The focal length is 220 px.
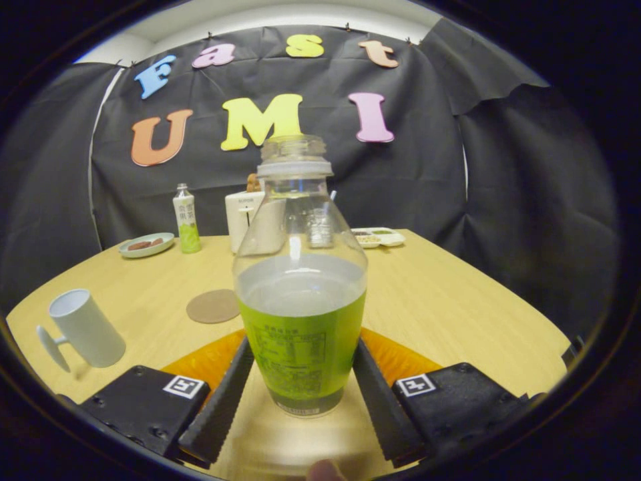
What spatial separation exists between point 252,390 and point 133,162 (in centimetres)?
105.4

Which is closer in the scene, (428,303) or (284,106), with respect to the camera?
(428,303)

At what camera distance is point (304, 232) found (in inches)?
3.58

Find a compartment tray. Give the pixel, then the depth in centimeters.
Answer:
[379, 236], 56.0 centimeters

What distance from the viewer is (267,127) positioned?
69.0 cm

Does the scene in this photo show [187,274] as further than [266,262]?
Yes

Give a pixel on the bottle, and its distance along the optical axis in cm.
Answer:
(300, 294), 8.2 cm

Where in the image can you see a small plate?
[146, 245]

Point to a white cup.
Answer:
[83,329]

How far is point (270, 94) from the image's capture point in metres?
0.649

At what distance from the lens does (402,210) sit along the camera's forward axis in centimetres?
78.6

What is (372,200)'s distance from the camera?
0.786 metres

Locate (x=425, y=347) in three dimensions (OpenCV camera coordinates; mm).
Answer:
(122, 136, 192)

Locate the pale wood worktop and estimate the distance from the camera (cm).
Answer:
[457, 314], 24.4 cm

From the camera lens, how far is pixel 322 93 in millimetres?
666

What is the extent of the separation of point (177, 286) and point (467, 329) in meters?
0.461

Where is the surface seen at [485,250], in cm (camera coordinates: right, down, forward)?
(66.8, 4.2, 67.4)

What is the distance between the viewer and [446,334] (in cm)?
20.7

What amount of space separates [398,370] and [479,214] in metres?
0.884

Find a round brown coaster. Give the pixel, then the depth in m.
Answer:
(213,306), 0.267 m

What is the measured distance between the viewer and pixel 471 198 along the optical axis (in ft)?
2.378

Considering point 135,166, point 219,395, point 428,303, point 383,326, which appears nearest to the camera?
point 219,395

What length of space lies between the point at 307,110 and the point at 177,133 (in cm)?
54.5
